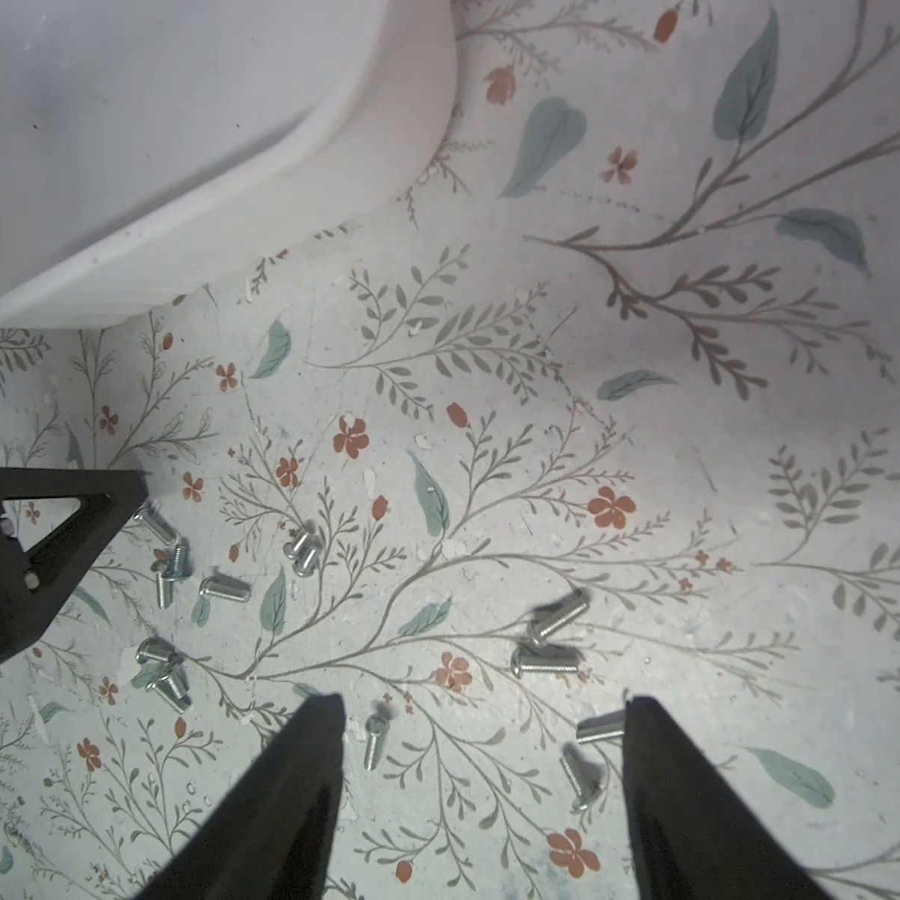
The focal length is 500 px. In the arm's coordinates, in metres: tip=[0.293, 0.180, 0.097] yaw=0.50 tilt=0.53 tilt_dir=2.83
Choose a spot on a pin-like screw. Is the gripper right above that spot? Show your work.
Pin-like screw: at (532, 658)
Going straight down, the gripper lands at: (577, 573)
Offset right in the image: about -0.015 m
Offset up in the image: about -0.029 m
Image right, in the arm's axes = (cos(yaw), sin(yaw)) = (cos(0.50), sin(0.50)) = (0.878, 0.479)
Image up, in the arm's axes = (-sin(yaw), cos(yaw)) = (-0.479, 0.878)
Move = offset right * image right + offset up * image up = -0.015 * (0.878, 0.479) + (-0.029) * (-0.479, 0.878) = (0.001, -0.033) m
New position = tip + move = (0.293, 0.180) + (0.001, -0.033) = (0.294, 0.147) m
Length of the move = sqrt(0.001^2 + (-0.033)^2) = 0.033 m
Lined up (within 0.02 m)? 0.033 >= 0.02, so no
